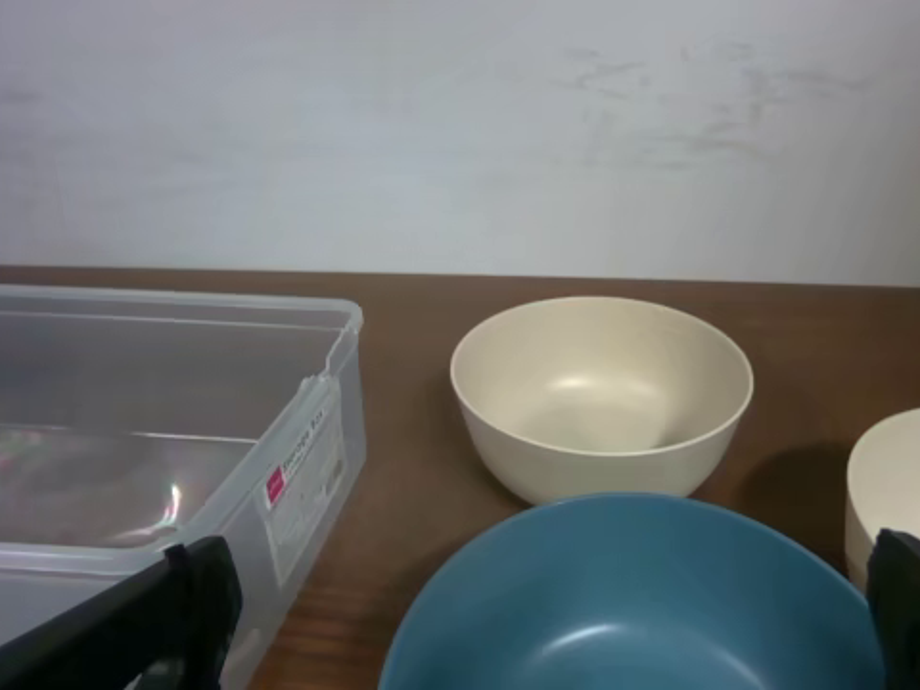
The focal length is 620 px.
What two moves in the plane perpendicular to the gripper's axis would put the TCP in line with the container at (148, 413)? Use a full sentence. It's 252 millimetres left and 135 millimetres down in the gripper's frame.
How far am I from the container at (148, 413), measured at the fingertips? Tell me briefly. About 393 millimetres straight-line.
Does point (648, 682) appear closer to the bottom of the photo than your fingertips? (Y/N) Y.
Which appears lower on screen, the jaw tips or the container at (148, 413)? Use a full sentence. The jaw tips are lower in the camera image.
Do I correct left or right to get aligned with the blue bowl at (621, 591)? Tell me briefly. I'm going with right.
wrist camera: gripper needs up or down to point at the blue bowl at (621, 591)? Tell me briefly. Move the hand down.
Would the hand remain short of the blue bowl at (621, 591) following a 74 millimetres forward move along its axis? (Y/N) Y
